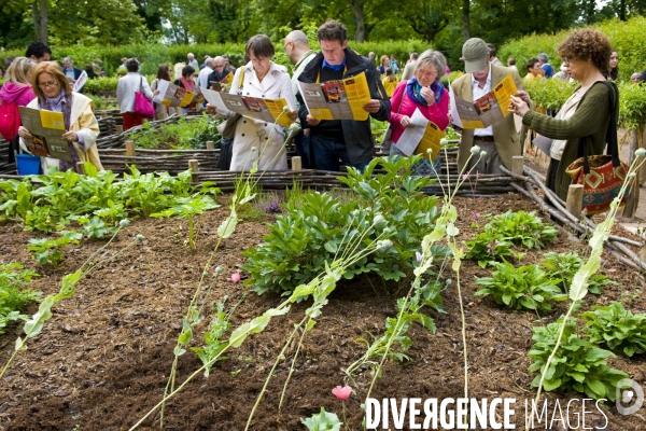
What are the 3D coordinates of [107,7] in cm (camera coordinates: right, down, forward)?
(-947, -914, 2736)

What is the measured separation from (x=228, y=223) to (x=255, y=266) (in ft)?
2.42

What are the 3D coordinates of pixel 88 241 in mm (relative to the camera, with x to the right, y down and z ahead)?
(-1673, 188, 4453)

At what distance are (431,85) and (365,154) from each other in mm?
815

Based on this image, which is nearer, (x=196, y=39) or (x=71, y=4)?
(x=71, y=4)

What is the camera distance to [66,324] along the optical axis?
3.28 m

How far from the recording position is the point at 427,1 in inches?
1727

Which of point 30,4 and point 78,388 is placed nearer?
point 78,388

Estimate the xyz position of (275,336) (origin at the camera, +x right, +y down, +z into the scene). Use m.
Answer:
(-0.24, 0.60, 3.06)

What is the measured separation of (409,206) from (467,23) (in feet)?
129

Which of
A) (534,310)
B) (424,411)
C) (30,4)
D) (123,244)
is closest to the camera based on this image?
(424,411)

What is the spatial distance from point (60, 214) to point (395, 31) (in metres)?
45.2

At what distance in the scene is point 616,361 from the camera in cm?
275

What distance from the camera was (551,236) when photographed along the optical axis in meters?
4.27

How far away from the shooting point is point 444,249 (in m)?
3.21

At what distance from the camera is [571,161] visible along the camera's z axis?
4406 mm

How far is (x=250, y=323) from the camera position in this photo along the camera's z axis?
6.16ft

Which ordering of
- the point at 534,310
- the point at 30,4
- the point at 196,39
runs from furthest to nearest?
the point at 196,39 > the point at 30,4 > the point at 534,310

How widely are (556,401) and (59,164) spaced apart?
4.89 m

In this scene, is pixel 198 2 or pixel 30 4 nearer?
pixel 30 4

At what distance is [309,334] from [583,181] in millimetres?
2339

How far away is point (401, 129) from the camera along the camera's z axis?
5426mm

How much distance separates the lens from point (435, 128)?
5.25m
